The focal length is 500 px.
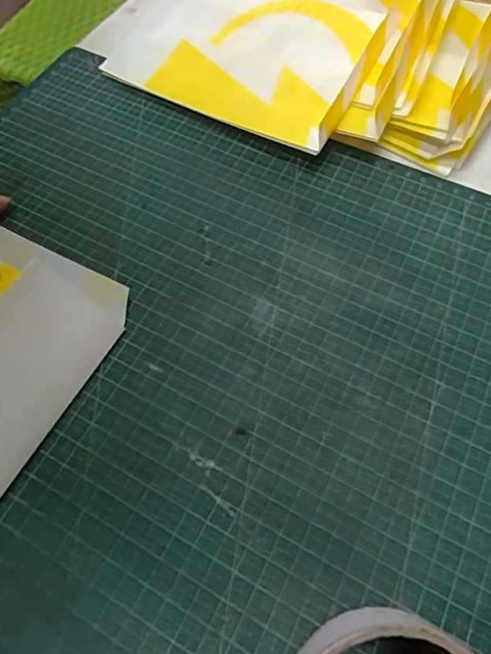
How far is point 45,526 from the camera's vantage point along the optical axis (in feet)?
0.795

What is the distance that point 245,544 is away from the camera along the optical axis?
0.228 m

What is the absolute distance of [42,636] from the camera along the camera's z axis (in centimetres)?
22.8

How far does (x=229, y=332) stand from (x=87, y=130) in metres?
0.178

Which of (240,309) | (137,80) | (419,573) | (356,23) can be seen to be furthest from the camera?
(137,80)

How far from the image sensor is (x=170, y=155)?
1.022ft

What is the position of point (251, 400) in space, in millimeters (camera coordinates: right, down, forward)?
(4, 34, 249)

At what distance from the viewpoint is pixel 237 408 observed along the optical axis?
0.248 m

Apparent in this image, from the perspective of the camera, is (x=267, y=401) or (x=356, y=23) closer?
(x=267, y=401)

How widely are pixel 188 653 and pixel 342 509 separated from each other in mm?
78

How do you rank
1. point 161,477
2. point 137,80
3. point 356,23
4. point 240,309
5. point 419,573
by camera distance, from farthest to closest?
point 137,80 > point 356,23 > point 240,309 > point 161,477 > point 419,573

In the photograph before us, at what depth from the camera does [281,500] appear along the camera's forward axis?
0.232 m

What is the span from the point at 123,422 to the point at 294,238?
128 mm

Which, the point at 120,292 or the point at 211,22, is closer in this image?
the point at 120,292

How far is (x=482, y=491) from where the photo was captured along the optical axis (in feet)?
0.722

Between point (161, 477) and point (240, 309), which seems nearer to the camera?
point (161, 477)

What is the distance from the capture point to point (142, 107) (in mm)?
330

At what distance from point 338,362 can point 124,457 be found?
10.7 centimetres

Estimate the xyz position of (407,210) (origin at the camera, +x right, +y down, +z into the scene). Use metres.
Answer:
(0.094, -0.068, 0.276)

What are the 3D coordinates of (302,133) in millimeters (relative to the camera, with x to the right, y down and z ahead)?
(33, -114, 278)

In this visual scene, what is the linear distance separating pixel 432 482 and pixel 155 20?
14.06 inches

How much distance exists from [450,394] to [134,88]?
28.1 cm

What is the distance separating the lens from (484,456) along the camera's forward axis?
225 mm
